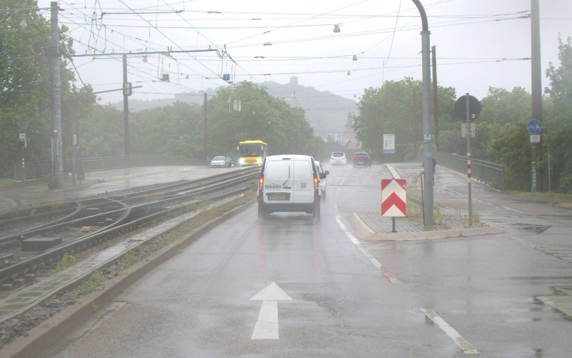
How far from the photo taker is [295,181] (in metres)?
33.0

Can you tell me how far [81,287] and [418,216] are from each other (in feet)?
40.2

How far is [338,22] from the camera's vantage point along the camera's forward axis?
24.6 m

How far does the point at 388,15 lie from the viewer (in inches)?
965

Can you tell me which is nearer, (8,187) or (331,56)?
(331,56)

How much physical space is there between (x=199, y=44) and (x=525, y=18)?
277 inches

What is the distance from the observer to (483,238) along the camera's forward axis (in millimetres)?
24514

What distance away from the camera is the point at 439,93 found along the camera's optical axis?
87.3 ft

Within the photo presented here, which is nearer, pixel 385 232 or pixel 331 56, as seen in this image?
pixel 385 232

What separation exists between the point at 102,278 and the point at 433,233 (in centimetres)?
1161

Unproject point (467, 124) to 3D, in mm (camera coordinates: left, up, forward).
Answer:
(-3662, 1092, 24532)

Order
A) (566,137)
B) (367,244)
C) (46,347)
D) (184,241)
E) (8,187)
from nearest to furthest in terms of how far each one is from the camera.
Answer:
(46,347) < (184,241) < (367,244) < (566,137) < (8,187)

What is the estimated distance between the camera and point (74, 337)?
1052 cm

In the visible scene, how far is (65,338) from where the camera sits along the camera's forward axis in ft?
33.1

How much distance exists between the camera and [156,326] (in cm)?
1157

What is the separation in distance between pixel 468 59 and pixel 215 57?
5604 mm

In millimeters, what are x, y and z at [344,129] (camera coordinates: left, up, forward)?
(-1183, 996, 24797)

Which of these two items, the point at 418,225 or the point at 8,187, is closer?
the point at 418,225

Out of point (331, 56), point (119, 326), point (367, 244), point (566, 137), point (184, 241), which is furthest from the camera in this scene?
point (566, 137)

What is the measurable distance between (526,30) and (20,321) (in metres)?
15.9

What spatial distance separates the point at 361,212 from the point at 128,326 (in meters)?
13.8

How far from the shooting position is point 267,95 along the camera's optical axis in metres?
24.9

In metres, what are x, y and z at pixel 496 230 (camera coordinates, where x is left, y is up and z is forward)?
(-4.56, -1.10, 26.43)
